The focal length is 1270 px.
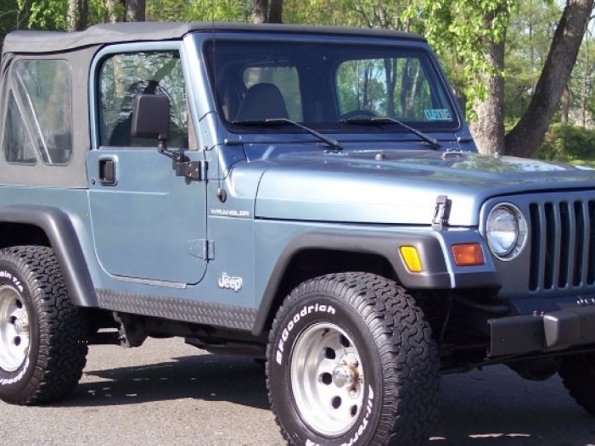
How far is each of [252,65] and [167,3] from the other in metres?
39.7

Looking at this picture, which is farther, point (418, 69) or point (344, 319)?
point (418, 69)

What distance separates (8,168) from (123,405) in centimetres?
164

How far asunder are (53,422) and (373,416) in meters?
2.32

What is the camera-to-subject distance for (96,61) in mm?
7279

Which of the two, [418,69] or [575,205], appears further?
[418,69]

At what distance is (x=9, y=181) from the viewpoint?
310 inches

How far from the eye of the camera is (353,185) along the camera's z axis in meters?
5.79

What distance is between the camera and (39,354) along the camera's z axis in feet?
23.7

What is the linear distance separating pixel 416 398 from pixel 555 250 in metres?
0.98

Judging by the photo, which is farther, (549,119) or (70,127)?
(549,119)

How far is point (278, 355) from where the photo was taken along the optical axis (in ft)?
19.4

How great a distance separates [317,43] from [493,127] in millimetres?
10682

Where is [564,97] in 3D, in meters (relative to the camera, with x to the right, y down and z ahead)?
(16.71, -7.88, 79.15)

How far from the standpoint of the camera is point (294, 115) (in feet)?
22.4

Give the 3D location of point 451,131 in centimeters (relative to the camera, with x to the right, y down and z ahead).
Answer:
(88, -53, 731)

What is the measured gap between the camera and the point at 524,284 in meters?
5.65

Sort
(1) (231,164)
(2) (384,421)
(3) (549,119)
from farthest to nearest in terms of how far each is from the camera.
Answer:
(3) (549,119) > (1) (231,164) > (2) (384,421)

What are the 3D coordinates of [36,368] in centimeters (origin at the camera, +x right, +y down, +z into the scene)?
(-148, 83, 726)

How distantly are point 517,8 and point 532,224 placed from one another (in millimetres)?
11839

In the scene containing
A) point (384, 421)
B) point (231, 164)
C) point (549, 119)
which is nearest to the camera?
point (384, 421)

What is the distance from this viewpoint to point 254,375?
8.52 meters

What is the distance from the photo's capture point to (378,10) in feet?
187
